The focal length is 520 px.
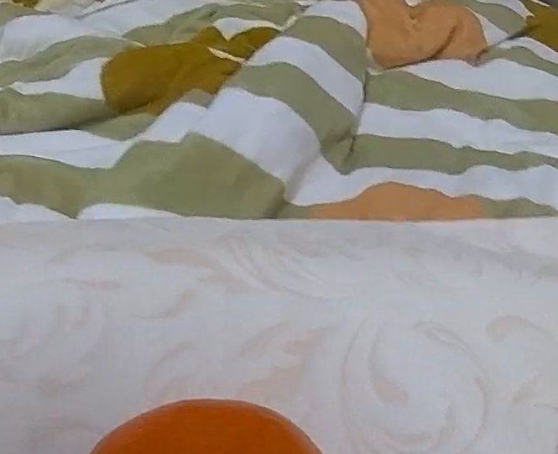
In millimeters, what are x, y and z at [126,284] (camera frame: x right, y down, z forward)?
(-51, 18, 166)

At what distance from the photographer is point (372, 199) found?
43.3 cm

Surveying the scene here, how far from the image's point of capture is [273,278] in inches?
6.74

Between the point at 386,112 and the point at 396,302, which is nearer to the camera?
the point at 396,302

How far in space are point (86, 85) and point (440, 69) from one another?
0.439 m

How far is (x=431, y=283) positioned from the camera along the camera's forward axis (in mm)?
176

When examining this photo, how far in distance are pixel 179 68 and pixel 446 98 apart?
315 mm

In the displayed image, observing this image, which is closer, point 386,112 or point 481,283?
point 481,283

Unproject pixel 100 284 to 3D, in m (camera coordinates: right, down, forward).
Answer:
(-0.060, 0.018, 0.166)

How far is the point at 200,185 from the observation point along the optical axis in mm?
375

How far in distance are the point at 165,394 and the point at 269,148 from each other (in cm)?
29.9

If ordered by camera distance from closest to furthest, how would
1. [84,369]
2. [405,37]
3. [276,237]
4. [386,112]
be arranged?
[84,369] < [276,237] < [386,112] < [405,37]

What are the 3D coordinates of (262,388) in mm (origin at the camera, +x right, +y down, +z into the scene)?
(-5, 47, 144)

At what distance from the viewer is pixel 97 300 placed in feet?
0.530

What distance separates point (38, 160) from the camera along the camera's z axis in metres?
0.479

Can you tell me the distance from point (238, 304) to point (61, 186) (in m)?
0.341

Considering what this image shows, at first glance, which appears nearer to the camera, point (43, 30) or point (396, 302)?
point (396, 302)

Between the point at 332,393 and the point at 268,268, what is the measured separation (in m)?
0.049

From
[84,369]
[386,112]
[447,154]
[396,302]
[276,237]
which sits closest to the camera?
[84,369]

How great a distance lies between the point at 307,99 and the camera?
47.2 cm

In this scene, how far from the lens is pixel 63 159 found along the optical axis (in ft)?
1.577

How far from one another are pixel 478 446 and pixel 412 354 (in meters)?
0.036

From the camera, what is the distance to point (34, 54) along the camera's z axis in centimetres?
60.5
